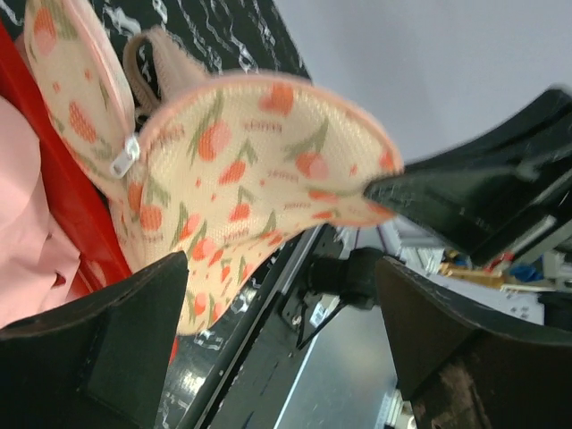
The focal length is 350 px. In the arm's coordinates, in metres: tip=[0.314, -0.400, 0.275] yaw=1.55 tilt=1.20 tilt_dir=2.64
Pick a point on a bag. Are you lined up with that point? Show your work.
Bag: at (241, 161)
Where the gripper would land, going straight down: (78, 256)
Gap right in the picture ~ 0.028 m
Gap up in the picture ~ 0.061 m
Picture right, in the arm's axes = (cos(yaw), sin(yaw)) = (cos(1.55), sin(1.55)) = (0.021, 1.000)
Picture up, in the arm's axes = (-sin(yaw), cos(yaw)) = (-1.000, 0.021)
Move = gap right * picture right + gap up * picture up = 0.028 * (0.021, 1.000) + 0.061 * (-1.000, 0.021) = (-0.060, 0.029) m
Goal = tip + move = (0.314, -0.400) + (-0.060, 0.029) = (0.254, -0.371) m
Distance to move = sqrt((-0.060)**2 + 0.029**2) = 0.067 m
Lined up (within 0.02 m)? 0.067 >= 0.02, so no
